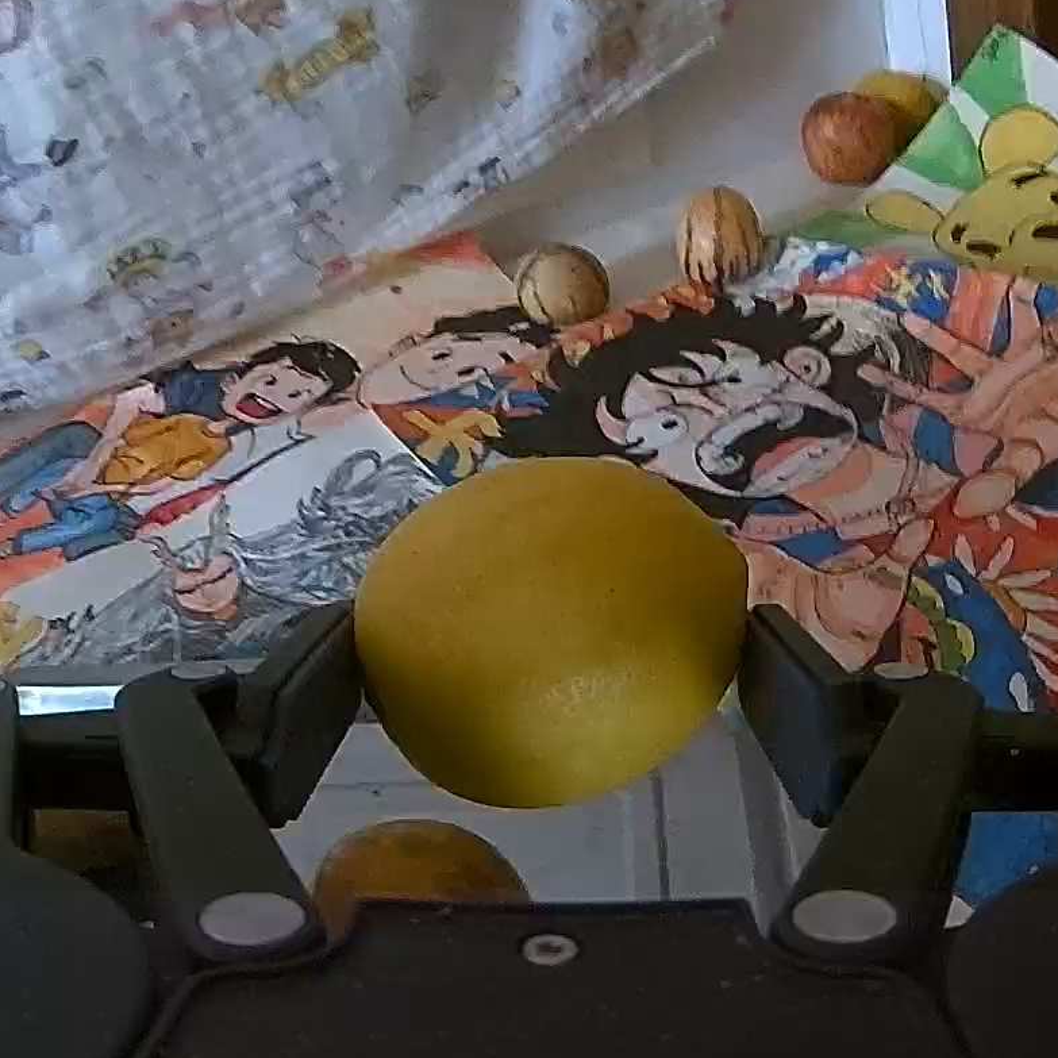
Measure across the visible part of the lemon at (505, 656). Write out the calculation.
Actual size ≈ 5.1 cm
Endpoints: (387, 728), (721, 527)
Apparent size = √((721 − 387)² + (728 − 527)²) = 390 px
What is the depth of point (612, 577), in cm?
12.1
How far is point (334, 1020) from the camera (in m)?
0.05
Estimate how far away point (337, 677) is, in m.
0.12
